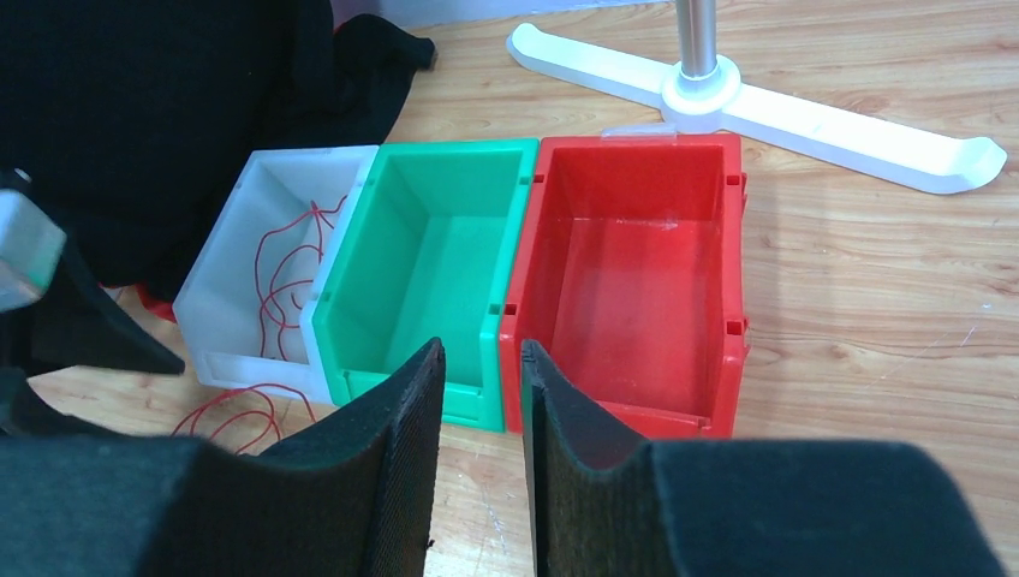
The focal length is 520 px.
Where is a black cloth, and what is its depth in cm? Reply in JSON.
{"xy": [154, 87], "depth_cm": 36.3}
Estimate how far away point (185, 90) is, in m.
0.385
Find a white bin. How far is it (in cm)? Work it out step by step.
Location: (291, 179)
Edges: (246, 386), (289, 151)
Size in pixels = √((289 − 246)² + (386 − 151)²) = 239 px
Physical size ≈ 18.0 cm
Distance from the camera = focal length × physical size / size in pixels = 520 × 18.0 / 239 = 39.2 cm
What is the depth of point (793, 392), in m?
0.297
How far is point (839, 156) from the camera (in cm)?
34.6
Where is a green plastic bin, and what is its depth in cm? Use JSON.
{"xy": [422, 267], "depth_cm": 40.9}
